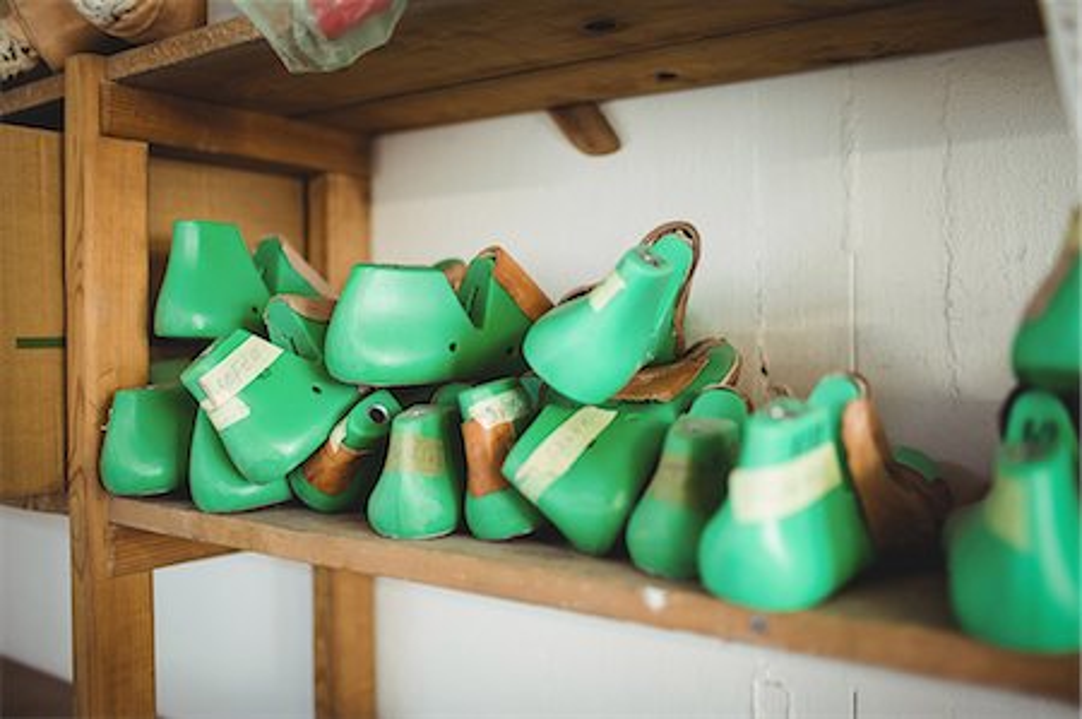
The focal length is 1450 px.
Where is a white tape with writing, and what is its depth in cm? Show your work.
Location: (785, 486)
Opposite edges: (734, 503), (840, 465)
Size in the image = √((840 - 734)² + (503 - 465)²) = 113 px
Physical size ≈ 6.8 cm
Distance = focal length × physical size / size in the image = 1450 × 6.8 / 113 = 87.3 cm
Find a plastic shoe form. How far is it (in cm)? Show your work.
Location: (789, 508)
Opposite edges: (761, 607), (828, 376)
Size in the image = √((828 - 761)² + (607 - 376)²) = 241 px
Physical size ≈ 14.5 cm
Distance = focal length × physical size / size in the image = 1450 × 14.5 / 241 = 87.2 cm
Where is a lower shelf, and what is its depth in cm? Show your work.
Location: (638, 599)
Opposite edges: (111, 506), (1078, 664)
Size in the image = √((1078 - 111)² + (664 - 506)²) = 980 px
Physical size ≈ 62.7 cm
Distance = focal length × physical size / size in the image = 1450 × 62.7 / 980 = 92.8 cm
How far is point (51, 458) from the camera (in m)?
1.315
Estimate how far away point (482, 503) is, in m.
1.050
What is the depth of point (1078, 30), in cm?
80.5
